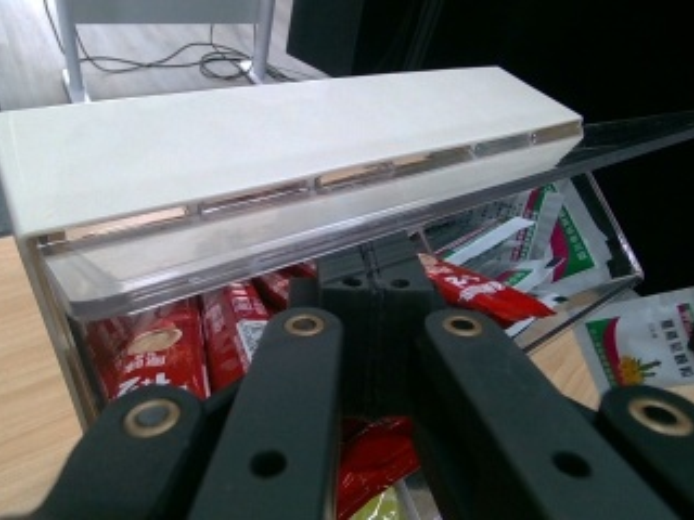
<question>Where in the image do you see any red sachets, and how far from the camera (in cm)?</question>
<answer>(191, 347), 13.4 cm</answer>
